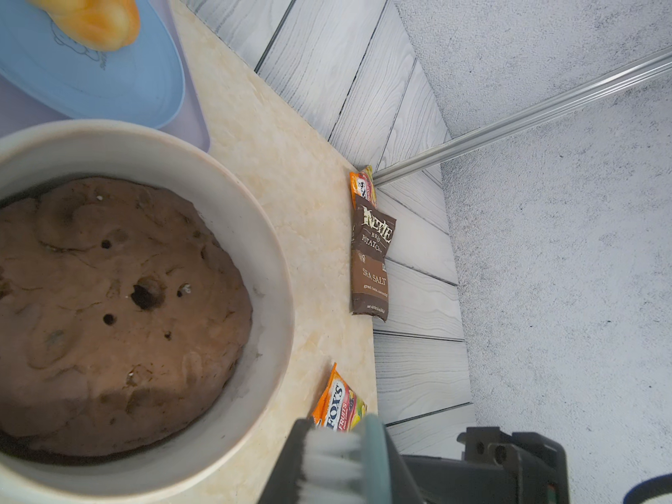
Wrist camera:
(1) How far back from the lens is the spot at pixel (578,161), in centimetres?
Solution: 72.8 cm.
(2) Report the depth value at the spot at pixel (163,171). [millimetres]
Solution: 206 mm.
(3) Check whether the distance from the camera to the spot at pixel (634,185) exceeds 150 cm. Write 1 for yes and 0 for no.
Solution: 0
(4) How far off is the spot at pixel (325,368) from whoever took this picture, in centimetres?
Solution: 53.9 cm.
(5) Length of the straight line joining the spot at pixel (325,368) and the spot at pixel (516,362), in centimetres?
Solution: 54.3 cm.
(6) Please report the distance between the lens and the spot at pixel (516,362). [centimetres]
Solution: 75.2 cm.
